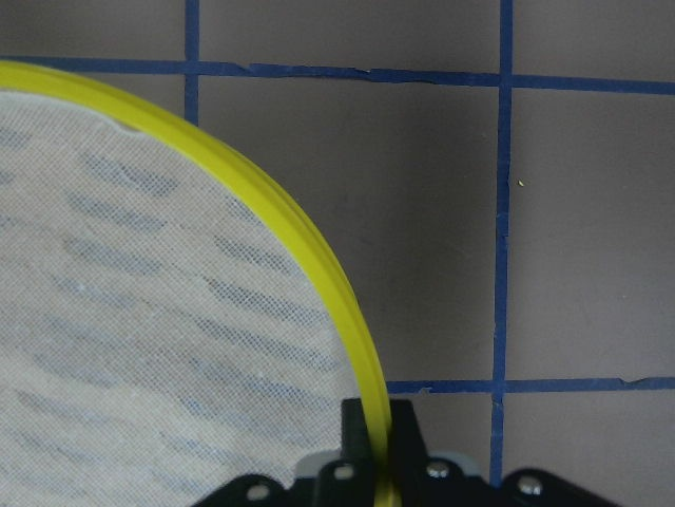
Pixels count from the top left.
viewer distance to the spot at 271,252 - 0.151 meters.
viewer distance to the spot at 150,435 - 0.169 meters.
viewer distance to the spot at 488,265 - 0.382 meters.
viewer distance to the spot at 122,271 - 0.162 meters.
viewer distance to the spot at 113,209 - 0.156 meters.
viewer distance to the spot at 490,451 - 0.390 meters.
